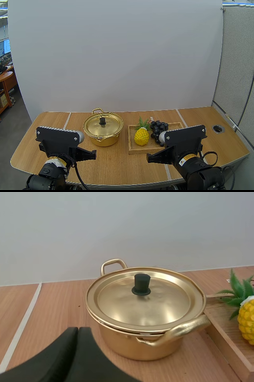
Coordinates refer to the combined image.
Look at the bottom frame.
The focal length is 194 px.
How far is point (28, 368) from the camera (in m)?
0.066
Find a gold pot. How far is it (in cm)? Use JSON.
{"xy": [145, 312], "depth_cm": 24.3}
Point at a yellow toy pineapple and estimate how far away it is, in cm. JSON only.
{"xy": [247, 315], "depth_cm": 25.3}
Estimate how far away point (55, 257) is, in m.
0.468
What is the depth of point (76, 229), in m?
0.435
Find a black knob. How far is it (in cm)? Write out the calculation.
Pixel: (140, 284)
Opposite edges: (141, 273), (141, 295)
Size in pixels = 295 - 273 = 22 px
Physical size: about 3.2 cm
Depth = focal length * physical size / size in pixels = 194 * 3.2 / 22 = 28.2 cm
